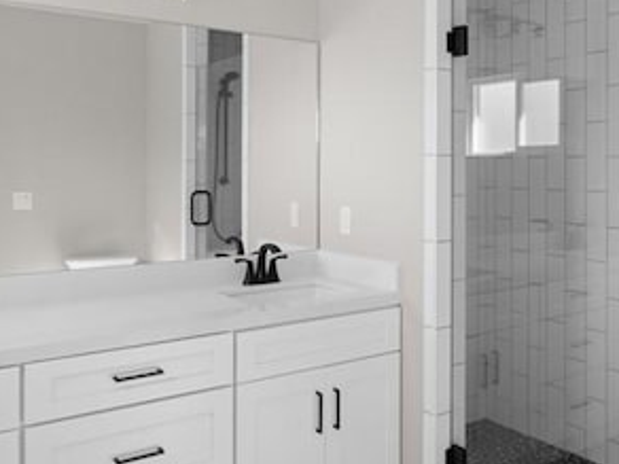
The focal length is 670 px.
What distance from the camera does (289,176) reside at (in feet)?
9.19

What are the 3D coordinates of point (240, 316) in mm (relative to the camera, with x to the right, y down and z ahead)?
(-213, 259, 2142)

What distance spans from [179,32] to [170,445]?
1.47 m

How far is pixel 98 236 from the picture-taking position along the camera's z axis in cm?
245

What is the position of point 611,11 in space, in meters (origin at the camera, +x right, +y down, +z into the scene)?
(1.06, -0.78, 2.26)

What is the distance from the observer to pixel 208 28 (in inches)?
102

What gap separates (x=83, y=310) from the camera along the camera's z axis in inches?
86.8

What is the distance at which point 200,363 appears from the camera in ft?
6.70

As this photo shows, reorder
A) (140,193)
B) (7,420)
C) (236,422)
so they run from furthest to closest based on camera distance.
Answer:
(140,193) > (236,422) > (7,420)

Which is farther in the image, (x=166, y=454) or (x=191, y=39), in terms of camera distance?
(x=191, y=39)

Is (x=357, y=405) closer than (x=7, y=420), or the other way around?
(x=7, y=420)

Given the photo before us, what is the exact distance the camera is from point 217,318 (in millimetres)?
2103

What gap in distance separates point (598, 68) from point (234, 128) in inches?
54.9

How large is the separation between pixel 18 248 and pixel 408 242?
1.34m

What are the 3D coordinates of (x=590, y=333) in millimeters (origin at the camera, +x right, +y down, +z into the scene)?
(1068, 380, 2553)

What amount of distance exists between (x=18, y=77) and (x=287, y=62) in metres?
1.04

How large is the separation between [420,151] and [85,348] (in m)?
1.26

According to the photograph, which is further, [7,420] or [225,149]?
[225,149]

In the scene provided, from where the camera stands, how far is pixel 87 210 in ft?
7.98

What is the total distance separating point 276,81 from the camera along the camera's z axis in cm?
275

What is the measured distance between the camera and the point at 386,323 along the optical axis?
2470 mm

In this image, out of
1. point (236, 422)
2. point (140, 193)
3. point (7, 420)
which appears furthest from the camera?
point (140, 193)

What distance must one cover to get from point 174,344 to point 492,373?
134 centimetres
